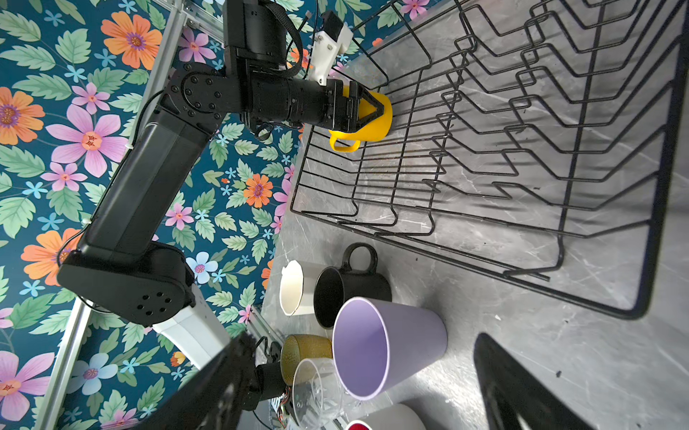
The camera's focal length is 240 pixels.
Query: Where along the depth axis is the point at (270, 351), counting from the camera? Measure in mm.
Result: 622 mm
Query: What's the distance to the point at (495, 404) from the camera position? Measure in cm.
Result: 7.8 cm
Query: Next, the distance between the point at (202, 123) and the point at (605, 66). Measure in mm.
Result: 435 mm
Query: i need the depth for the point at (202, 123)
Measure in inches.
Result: 11.0 in
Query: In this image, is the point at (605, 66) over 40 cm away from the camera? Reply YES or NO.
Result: NO
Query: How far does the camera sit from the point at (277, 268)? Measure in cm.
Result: 72.2 cm
